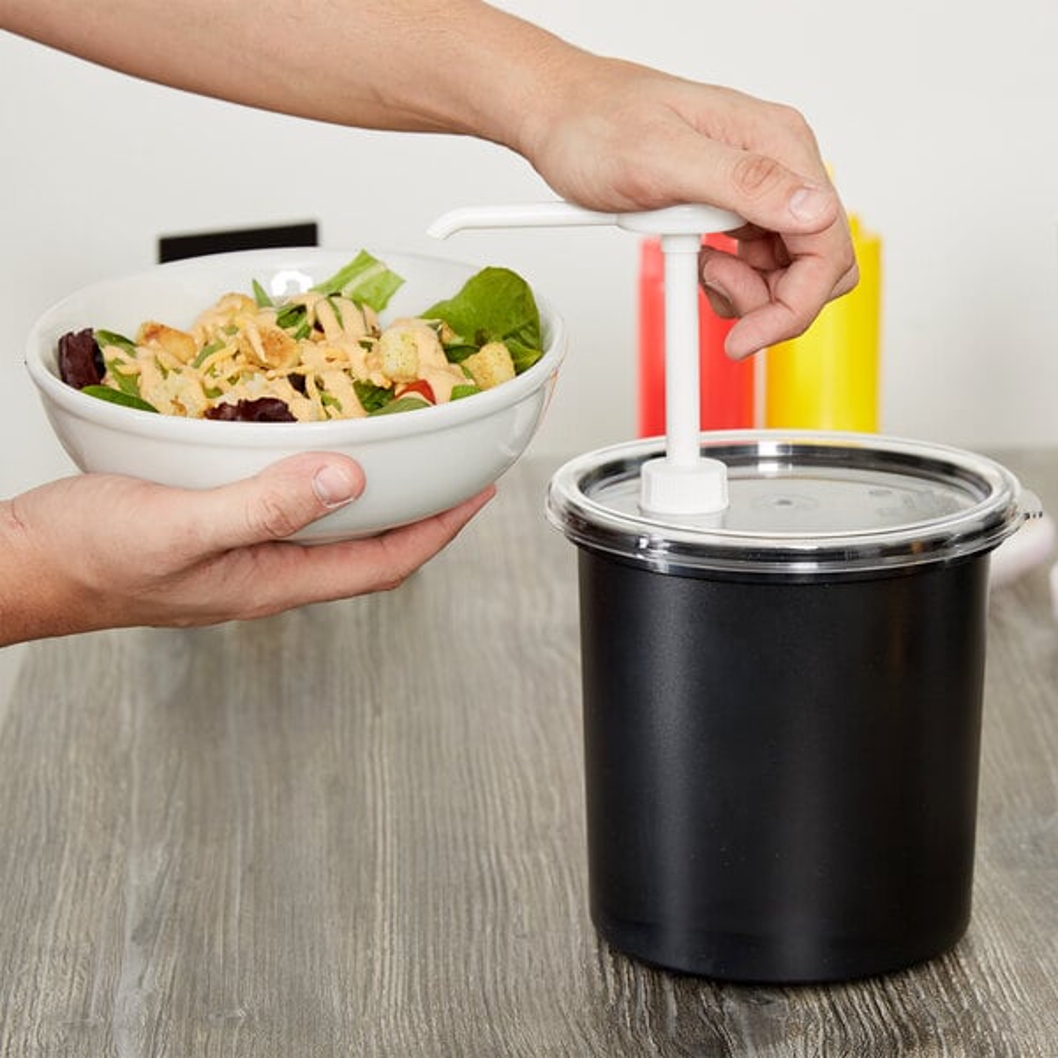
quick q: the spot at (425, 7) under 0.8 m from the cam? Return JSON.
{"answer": false}
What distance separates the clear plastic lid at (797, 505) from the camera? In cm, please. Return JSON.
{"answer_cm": 108.1}
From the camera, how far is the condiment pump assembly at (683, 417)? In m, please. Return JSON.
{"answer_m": 1.075}
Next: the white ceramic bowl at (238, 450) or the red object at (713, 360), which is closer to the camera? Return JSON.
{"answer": "white ceramic bowl"}
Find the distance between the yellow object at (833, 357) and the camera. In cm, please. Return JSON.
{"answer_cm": 157.9}
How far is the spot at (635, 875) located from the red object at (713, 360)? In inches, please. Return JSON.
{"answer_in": 22.2}
